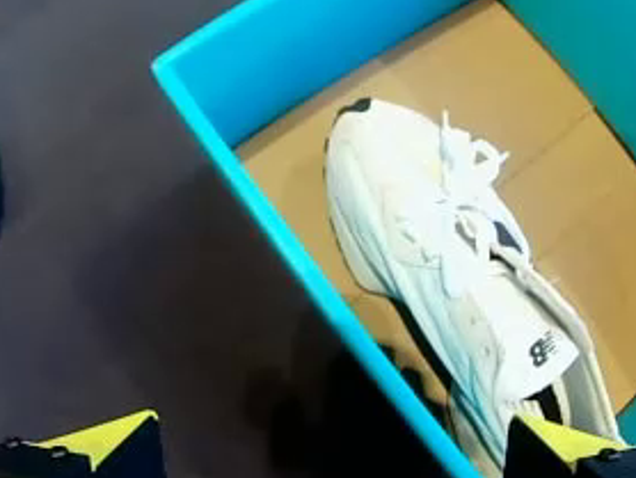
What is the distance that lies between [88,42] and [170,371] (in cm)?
30.6

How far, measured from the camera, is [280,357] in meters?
0.334

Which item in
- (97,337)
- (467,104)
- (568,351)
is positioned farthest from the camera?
(467,104)

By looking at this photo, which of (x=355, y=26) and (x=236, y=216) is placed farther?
(x=236, y=216)

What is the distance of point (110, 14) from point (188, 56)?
0.788 ft

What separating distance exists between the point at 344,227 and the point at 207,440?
0.183 metres

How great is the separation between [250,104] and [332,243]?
11.5 centimetres

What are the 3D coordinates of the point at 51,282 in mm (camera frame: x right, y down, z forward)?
(-216, 34, 346)

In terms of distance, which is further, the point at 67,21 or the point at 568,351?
the point at 67,21

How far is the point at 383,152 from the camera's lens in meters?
0.286

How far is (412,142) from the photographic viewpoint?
11.39 inches

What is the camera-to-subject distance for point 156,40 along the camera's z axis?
38.6 centimetres

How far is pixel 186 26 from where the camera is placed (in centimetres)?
38.8

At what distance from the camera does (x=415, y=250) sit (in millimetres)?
260

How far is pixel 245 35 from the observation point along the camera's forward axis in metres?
0.246

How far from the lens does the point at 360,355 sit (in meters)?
0.202

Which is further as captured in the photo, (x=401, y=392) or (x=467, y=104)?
(x=467, y=104)

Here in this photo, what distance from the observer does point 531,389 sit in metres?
0.221

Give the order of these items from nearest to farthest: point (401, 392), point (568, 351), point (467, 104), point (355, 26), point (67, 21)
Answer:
point (401, 392) < point (568, 351) < point (355, 26) < point (467, 104) < point (67, 21)

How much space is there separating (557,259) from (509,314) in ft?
0.457

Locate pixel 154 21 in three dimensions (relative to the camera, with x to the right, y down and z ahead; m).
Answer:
(-0.150, -0.198, 0.390)

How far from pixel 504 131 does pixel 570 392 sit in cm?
20.9

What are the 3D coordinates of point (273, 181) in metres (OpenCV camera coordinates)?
(-0.033, -0.042, 0.355)
